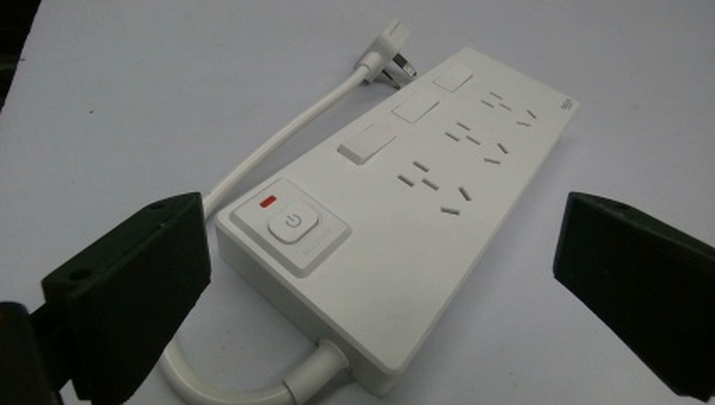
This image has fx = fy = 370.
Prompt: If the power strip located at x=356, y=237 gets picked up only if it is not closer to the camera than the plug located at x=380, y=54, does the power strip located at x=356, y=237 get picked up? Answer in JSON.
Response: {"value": "no"}

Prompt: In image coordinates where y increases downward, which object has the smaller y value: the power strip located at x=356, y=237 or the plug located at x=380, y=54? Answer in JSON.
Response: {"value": "the plug"}

